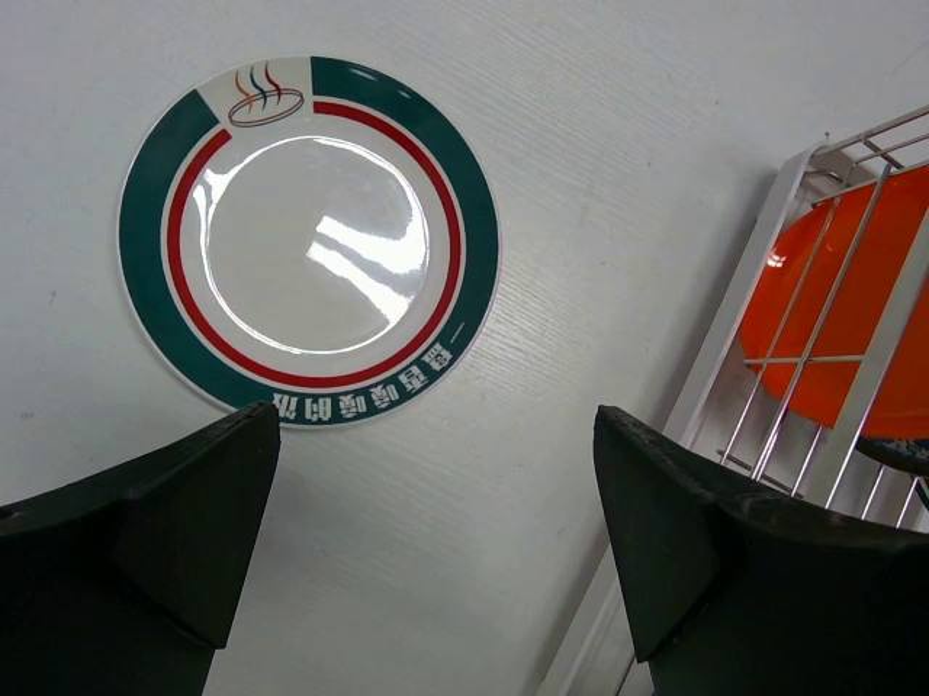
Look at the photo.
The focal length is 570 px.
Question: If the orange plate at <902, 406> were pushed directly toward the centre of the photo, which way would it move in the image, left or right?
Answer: Left.

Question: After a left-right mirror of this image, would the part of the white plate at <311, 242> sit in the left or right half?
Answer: Right.

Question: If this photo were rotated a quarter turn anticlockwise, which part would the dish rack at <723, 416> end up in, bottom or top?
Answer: Top.

